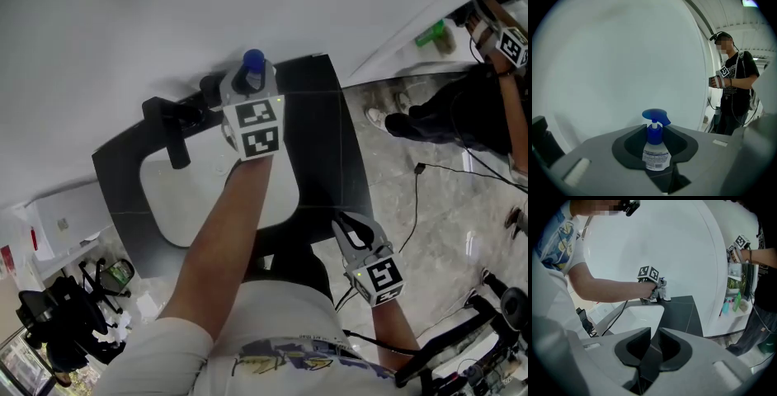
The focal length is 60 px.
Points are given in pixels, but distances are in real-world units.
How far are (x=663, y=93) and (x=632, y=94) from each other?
7.0 centimetres

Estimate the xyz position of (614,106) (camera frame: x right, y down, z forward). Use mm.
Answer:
(-68, 15, 91)

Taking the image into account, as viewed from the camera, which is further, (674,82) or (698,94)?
(698,94)

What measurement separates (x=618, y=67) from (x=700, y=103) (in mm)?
388

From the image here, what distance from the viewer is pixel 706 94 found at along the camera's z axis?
31.9cm

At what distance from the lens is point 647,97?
120 mm

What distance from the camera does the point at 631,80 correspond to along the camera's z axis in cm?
10.0

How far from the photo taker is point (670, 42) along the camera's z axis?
0.425ft

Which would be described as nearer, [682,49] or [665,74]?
[665,74]

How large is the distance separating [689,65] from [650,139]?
9.98 inches

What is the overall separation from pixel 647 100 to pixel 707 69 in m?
0.458

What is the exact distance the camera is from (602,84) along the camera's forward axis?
76 mm

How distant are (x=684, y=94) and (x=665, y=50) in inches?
5.70

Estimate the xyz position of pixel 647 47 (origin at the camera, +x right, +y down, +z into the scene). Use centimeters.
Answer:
(-1.5, -10.8, 10.3)

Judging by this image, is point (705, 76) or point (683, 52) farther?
point (705, 76)

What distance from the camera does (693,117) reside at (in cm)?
25.7

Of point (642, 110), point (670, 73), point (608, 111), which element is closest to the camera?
point (608, 111)

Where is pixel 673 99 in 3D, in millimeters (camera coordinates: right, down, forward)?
(53, 5, 161)

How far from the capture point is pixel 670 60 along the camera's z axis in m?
0.138

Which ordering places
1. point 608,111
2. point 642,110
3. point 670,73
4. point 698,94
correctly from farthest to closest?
point 698,94 → point 670,73 → point 642,110 → point 608,111

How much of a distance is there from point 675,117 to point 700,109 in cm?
24.4

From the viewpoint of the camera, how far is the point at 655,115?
3.89 inches

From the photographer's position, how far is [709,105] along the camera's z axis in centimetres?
131.0
